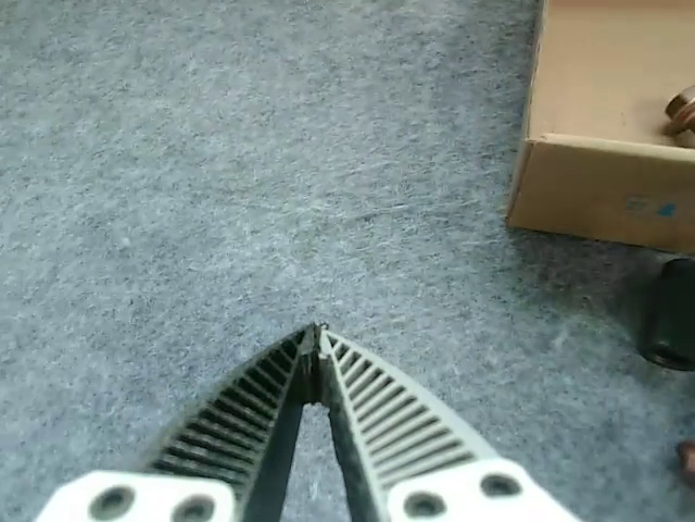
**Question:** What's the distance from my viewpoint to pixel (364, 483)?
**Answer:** 84 mm.

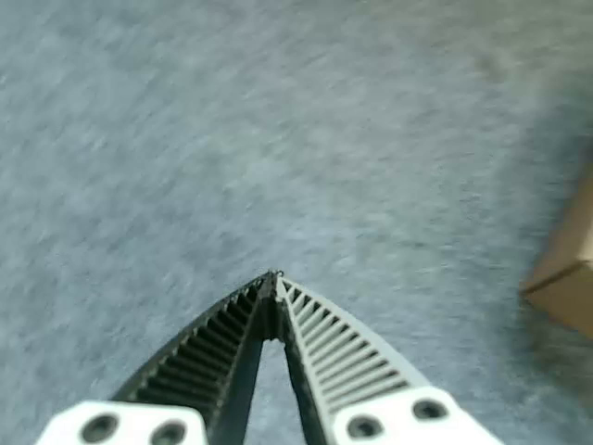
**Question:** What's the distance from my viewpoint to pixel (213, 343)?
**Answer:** 102 mm.

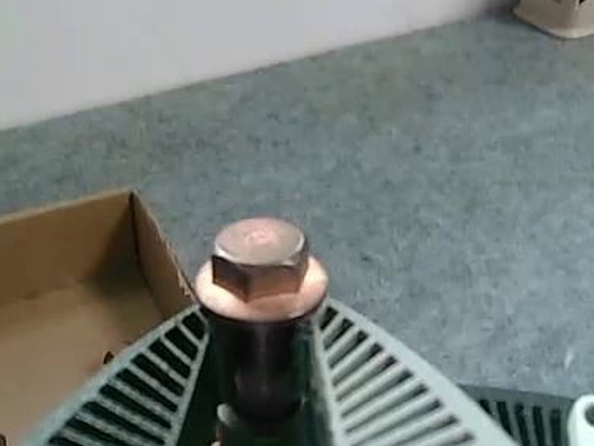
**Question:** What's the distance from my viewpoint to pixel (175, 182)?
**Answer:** 426 mm.

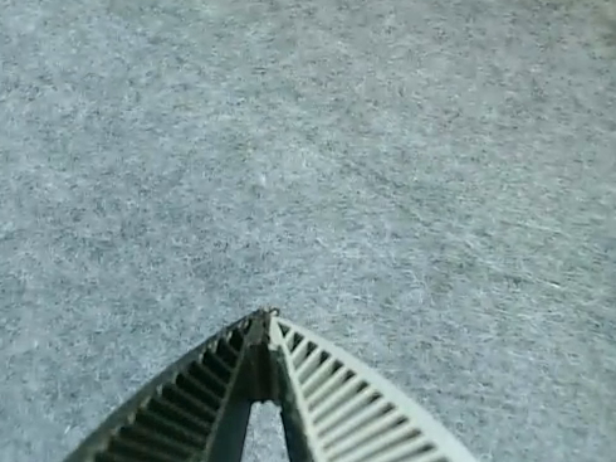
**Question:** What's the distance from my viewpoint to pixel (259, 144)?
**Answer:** 243 mm.

